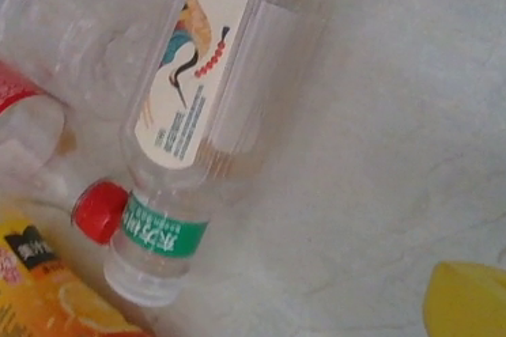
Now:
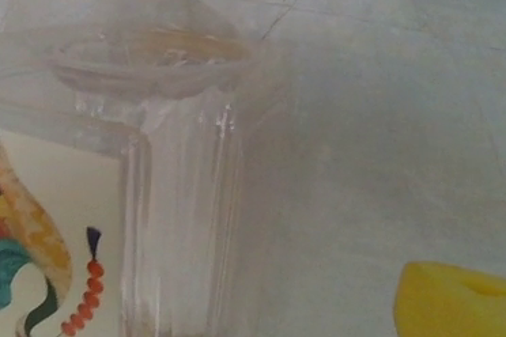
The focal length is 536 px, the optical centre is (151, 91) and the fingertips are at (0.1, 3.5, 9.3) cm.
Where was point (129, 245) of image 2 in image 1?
[239, 36]
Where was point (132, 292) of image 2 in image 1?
[234, 57]
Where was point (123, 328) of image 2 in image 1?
[226, 73]
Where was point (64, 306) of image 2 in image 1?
[199, 62]
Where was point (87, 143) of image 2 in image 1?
out of view
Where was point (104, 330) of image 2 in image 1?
[215, 74]
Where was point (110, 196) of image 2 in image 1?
[239, 14]
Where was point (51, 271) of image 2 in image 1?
[199, 45]
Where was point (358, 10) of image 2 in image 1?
out of view
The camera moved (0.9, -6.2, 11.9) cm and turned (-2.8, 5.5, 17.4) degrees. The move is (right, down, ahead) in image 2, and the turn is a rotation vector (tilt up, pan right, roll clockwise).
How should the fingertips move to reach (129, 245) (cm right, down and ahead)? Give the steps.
Match in image 1: (239, 36)
Lens distortion: small
With the camera's turn undone = (239, 36) rotated by (2.8, -5.5, -17.4) degrees = (164, -6)
Parallax in y = -6 - 245 = -251 px
Pixels from centre = -6 - 91 = -97 px
Depth = (focal length × move down - pixels from centre × move ahead) / parallax = (536 × (-6.2) - (-97) × 11.9) / (-251) = (-3323.2 - (-1154.3)) / (-251) = -2168.9 / (-251) = 8.6 cm
Right of the camera = (x - centre x) × depth / focal length = (129 - 151) × 8.6 / 536 = -0.4 cm
Down from the camera = (y - centre y) × depth / focal length = (245 - 91) × 8.6 / 536 = 2.5 cm
From the fingertips = (right, down, depth) - fingertips = (-0.4, 2.5, 8.6) - (0.1, 3.5, 9.3) = (-0.5, -1.0, -0.7) cm
Between the fingers? maybe
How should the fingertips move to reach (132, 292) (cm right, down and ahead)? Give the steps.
Match in image 1: (234, 57)
Lens distortion: small
With the camera's turn undone = (234, 57) rotated by (2.8, -5.5, -17.4) degrees = (165, 16)
Parallax in y = 16 - 292 = -276 px
Pixels from centre = 16 - 91 = -75 px
Depth = (focal length × move down - pixels from centre × move ahead) / parallax = (536 × (-6.2) - (-75) × 11.9) / (-276) = (-3323.2 - (-892.5)) / (-276) = -2430.7 / (-276) = 8.8 cm
Right of the camera = (x - centre x) × depth / focal length = (132 - 151) × 8.8 / 536 = -0.3 cm
Down from the camera = (y - centre y) × depth / focal length = (292 - 91) × 8.8 / 536 = 3.3 cm
From the fingertips = (right, down, depth) - fingertips = (-0.3, 3.3, 8.8) - (0.1, 3.5, 9.3) = (-0.4, -0.2, -0.5) cm
Between the fingers? yes
